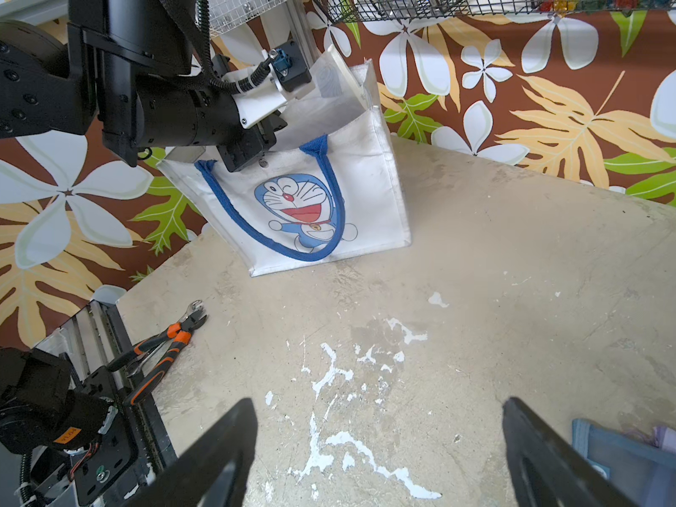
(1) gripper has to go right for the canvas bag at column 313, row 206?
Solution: nope
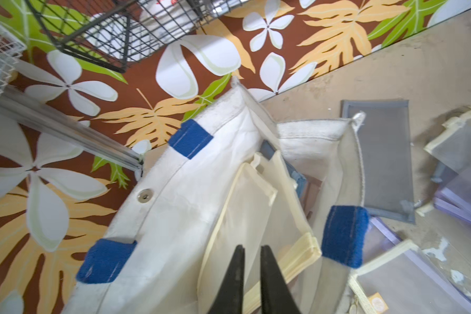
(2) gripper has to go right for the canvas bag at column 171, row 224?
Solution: nope
